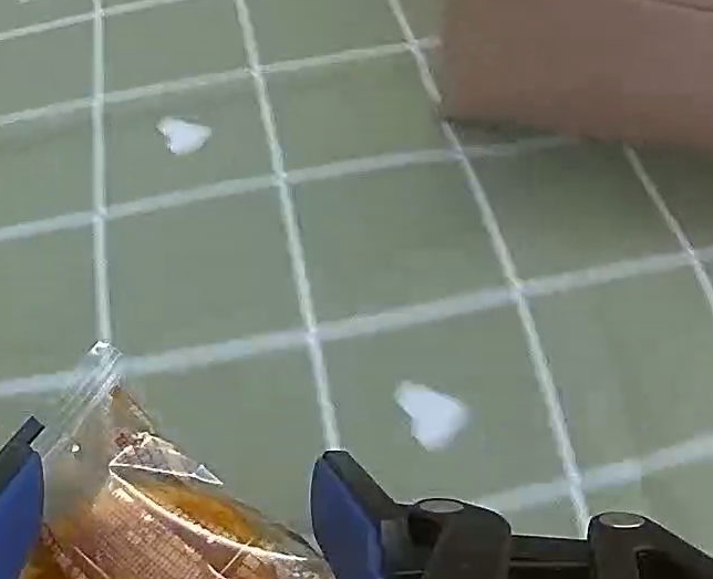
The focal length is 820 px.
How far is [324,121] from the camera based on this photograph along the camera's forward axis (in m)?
0.233

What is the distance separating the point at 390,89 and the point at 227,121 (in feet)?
0.161

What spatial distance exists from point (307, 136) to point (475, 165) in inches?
1.88

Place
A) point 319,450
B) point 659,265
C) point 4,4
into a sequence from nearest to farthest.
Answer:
point 319,450 < point 659,265 < point 4,4

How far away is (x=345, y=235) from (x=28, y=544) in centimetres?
12.0

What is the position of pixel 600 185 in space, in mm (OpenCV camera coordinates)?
(67, -27, 216)

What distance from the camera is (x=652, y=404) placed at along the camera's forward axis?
18.1 centimetres

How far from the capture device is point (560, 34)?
19.9 cm

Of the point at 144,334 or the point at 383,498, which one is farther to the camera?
the point at 144,334

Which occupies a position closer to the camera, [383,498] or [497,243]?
[383,498]

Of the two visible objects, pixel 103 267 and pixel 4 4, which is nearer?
pixel 103 267

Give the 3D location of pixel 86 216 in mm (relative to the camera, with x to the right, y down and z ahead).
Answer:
(-73, -20, 215)

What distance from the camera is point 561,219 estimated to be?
210 millimetres

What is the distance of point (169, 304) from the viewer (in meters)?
0.198

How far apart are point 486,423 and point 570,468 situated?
0.022m

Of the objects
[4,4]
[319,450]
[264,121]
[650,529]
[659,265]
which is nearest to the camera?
[650,529]

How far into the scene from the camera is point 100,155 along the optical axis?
0.227 m

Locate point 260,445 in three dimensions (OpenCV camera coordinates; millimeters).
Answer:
(-20, 34, 178)

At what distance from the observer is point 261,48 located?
25.1cm

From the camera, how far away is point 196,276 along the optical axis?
203 mm

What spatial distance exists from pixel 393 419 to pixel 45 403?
81 millimetres

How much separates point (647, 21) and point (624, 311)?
0.071m

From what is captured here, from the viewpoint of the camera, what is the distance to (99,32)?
260 millimetres
